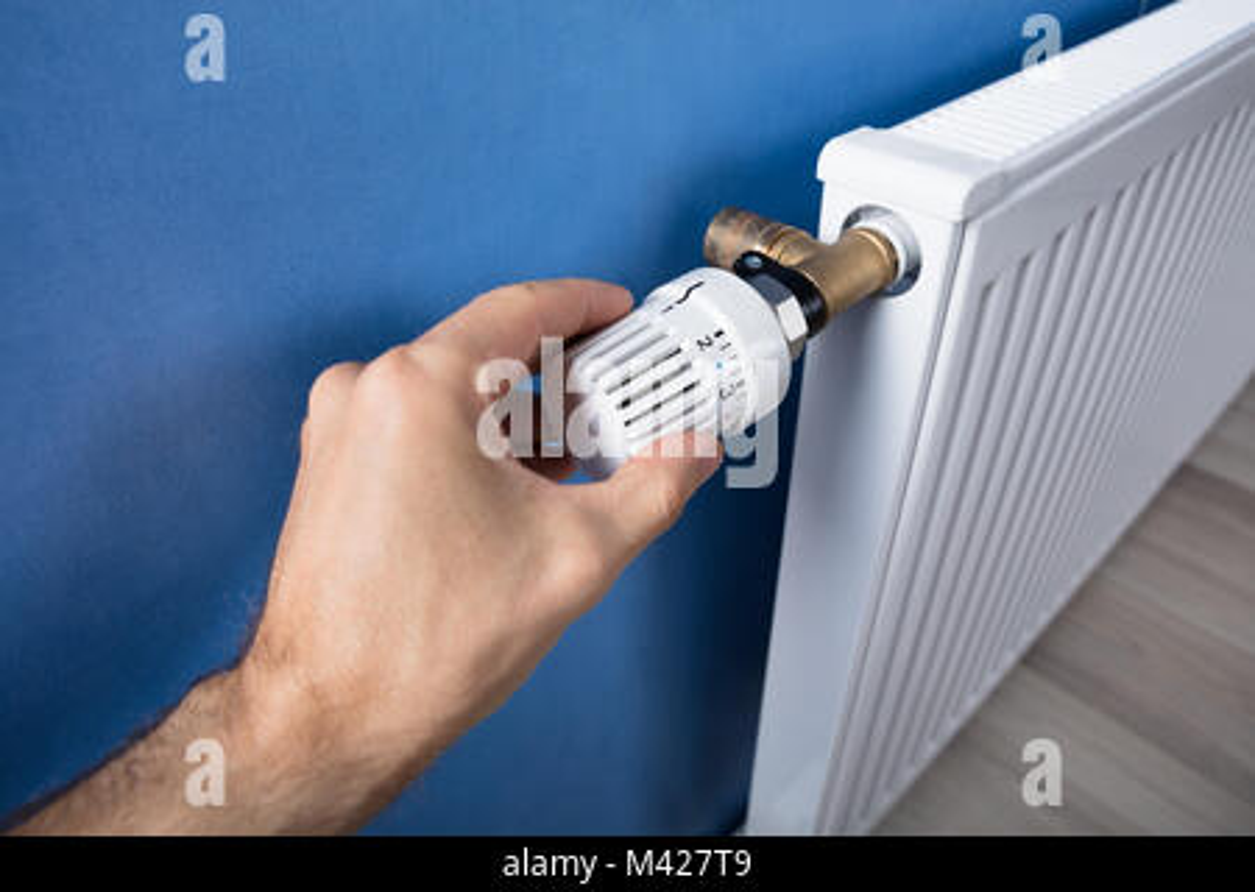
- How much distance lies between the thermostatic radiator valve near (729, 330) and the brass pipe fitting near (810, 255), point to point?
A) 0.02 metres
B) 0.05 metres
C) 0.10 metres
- B)
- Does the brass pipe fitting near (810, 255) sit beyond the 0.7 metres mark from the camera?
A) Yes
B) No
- B)
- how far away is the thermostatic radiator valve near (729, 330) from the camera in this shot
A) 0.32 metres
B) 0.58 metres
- A)
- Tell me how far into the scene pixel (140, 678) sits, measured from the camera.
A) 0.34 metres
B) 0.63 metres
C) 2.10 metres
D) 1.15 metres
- A)
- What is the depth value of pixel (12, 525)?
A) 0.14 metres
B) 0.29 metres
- B)
